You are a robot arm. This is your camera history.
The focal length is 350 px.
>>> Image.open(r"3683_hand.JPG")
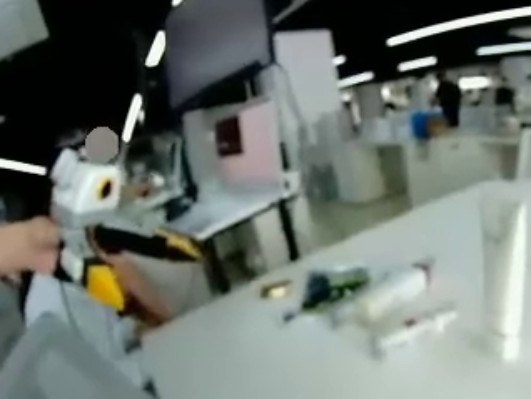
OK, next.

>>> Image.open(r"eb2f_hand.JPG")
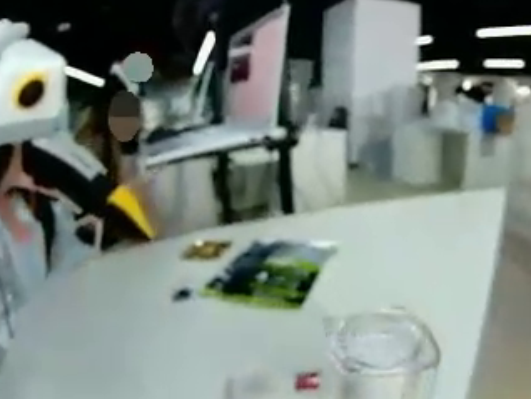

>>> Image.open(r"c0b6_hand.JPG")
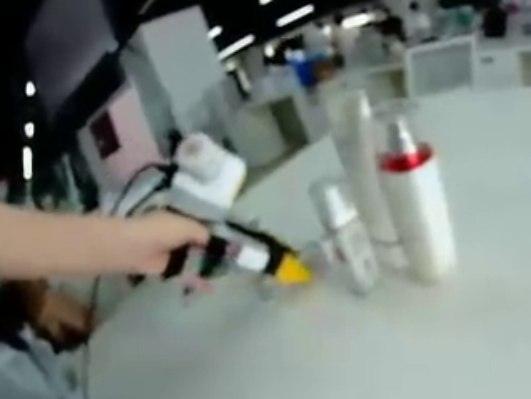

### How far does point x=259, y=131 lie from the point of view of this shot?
The depth at point x=259, y=131 is 401.1 cm.

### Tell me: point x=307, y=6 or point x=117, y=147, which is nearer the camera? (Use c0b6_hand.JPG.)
Weighing point x=307, y=6 against point x=117, y=147 for camera distance, the nearer is point x=117, y=147.

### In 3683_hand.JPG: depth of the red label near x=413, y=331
The camera is separated from the red label near x=413, y=331 by 36.9 cm.

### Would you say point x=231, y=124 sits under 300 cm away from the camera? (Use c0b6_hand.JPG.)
no

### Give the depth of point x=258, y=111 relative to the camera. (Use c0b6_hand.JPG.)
Point x=258, y=111 has a depth from the camera of 392.3 cm.

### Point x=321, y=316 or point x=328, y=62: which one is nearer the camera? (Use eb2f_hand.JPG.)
Between point x=321, y=316 and point x=328, y=62, the one that comes first in depth is point x=321, y=316.

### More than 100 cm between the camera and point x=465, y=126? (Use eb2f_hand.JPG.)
yes

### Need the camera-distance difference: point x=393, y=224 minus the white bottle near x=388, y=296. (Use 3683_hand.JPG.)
Along the viewing axis, point x=393, y=224 lies beyond the white bottle near x=388, y=296 by 40.2 cm.

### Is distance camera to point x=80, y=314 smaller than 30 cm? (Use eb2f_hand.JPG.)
no

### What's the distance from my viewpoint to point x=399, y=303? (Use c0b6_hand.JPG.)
The z-distance from the camera to point x=399, y=303 is 30.0 cm.

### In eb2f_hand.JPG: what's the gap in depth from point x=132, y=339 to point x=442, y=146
Point x=442, y=146 is farther from the camera than point x=132, y=339 by 307.8 cm.

